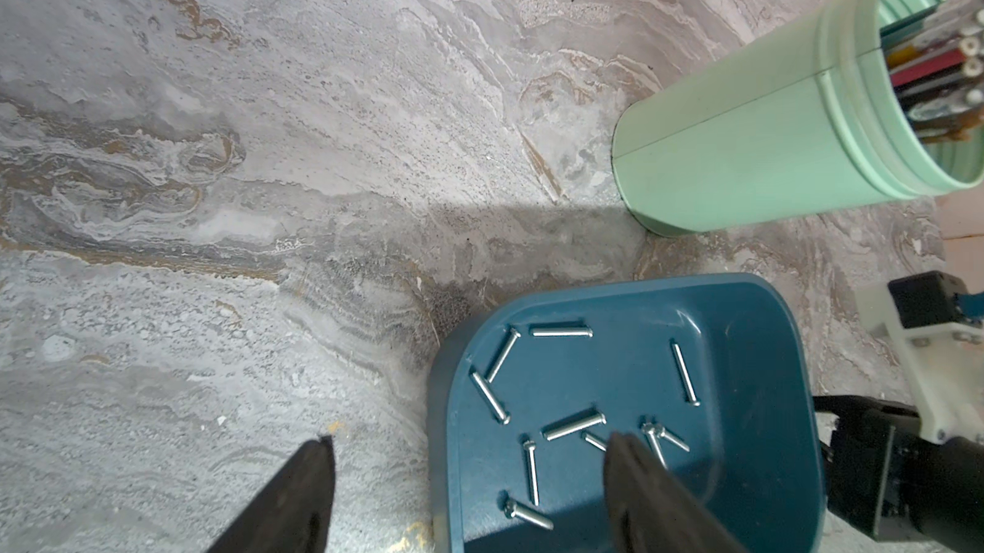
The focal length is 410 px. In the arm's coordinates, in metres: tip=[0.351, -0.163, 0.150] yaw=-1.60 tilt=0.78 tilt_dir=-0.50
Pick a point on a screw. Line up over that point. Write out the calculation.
Screw: pixel (514, 508)
Where the gripper would land: (364, 371)
Gap right in the picture ≈ 0.084 m
Gap up in the picture ≈ -0.072 m
Picture right, in the arm's axes = (cos(yaw), sin(yaw)) = (cos(-1.60), sin(-1.60)) = (-0.029, -1.000)
Picture up, in the arm's axes = (-sin(yaw), cos(yaw)) = (1.000, -0.029)
Move = gap right · picture right + gap up · picture up = 0.084 · (-0.029, -1.000) + (-0.072) · (1.000, -0.029) = (-0.074, -0.082) m
Target = tip + move = (0.351, -0.163) + (-0.074, -0.082) = (0.277, -0.245) m
Distance to move = √((-0.074)² + (-0.082)²) = 0.110 m
Lined up before moving (within 0.02 m)? 0.110 ≥ 0.02, so no
